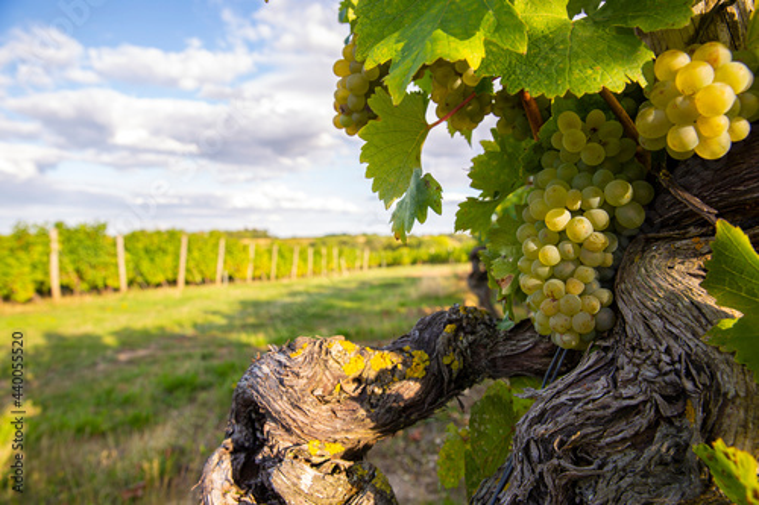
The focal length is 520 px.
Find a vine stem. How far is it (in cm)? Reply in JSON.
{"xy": [532, 112], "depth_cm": 37.7}
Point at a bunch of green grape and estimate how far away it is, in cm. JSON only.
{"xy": [580, 228], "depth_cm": 34.9}
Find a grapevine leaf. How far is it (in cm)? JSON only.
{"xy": [393, 143], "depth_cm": 40.8}
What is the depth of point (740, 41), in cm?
32.1
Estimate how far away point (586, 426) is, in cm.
32.2
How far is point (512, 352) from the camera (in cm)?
48.4
